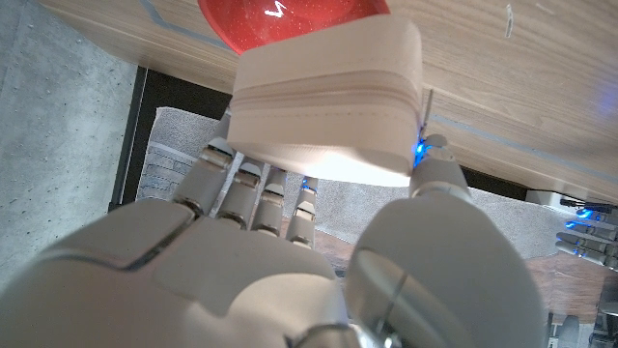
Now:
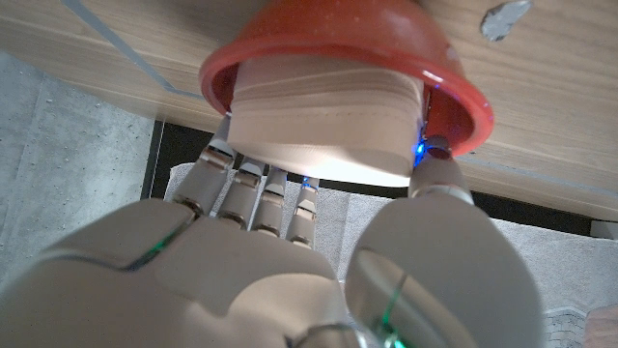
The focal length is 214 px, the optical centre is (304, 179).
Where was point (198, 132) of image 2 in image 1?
[181, 82]
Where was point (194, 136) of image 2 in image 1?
[177, 86]
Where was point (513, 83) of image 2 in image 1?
[432, 18]
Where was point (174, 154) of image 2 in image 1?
[158, 99]
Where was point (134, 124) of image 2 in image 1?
[116, 69]
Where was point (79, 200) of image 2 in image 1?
[61, 136]
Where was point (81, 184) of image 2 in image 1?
[63, 119]
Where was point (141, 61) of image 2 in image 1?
out of view
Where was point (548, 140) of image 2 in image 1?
[471, 84]
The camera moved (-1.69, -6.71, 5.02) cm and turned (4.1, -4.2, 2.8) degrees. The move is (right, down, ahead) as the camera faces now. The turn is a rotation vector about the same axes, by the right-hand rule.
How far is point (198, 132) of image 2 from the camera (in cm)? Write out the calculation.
In image 1: (181, 82)
Lens distortion: small, but non-square pixels can throw off triangulation
Estimated depth ~ 54.6 cm
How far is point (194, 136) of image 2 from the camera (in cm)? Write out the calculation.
In image 1: (177, 86)
Lens distortion: small, but non-square pixels can throw off triangulation
Estimated depth ~ 54.5 cm
